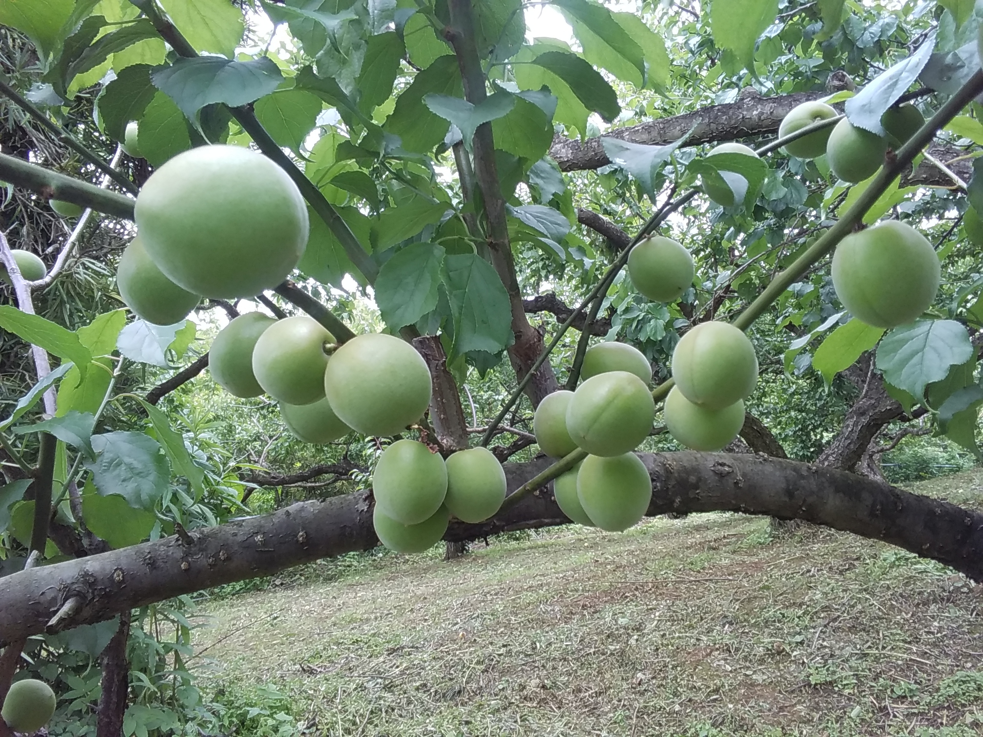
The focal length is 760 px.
Between the unripe green fruit near 222,222 and the surface at 887,279, the distance is 20.8cm.
Between the surface at 233,365 and the surface at 225,76, the distance is 9.5cm.
Comparing the unripe green fruit near 222,222 and the surface at 233,365, the smaller distance from the camera belongs to the unripe green fruit near 222,222.
Seen from the camera, the surface at 887,279 lies at a depth of 25.0cm.
The camera is separated from the surface at 369,370 by 22.7cm.
